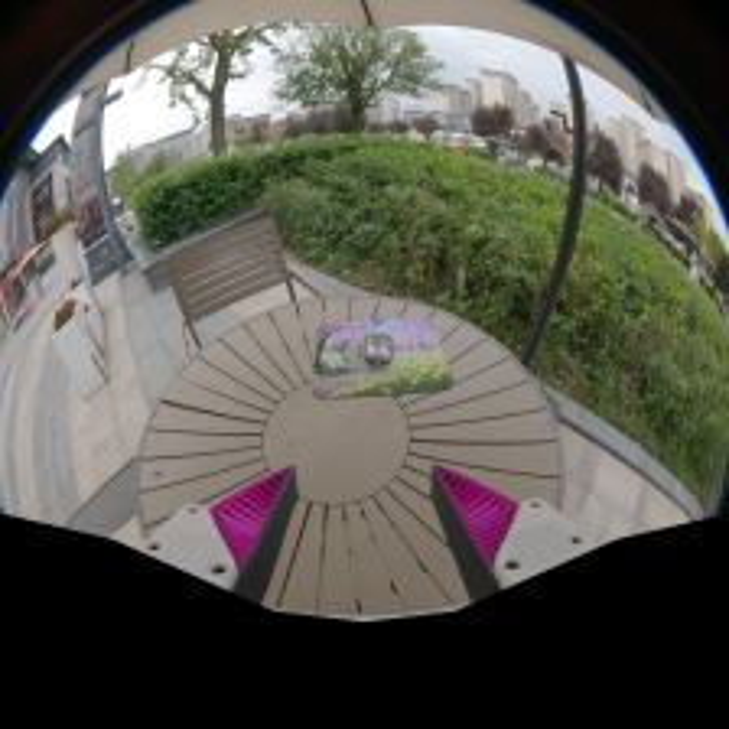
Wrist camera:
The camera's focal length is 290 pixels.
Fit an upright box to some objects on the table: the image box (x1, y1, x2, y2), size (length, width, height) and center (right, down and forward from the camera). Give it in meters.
colorful floral mouse pad: [312, 319, 452, 397], [0.270, 0.205, 0.029], [0.034, -0.031, 0.587] m

